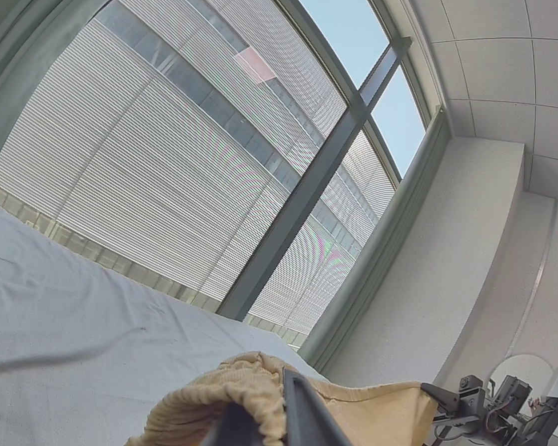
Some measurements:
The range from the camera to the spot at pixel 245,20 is 1.188 metres.
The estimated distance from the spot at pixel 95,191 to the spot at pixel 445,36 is 2.593 metres.
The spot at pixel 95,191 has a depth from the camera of 0.953 metres.
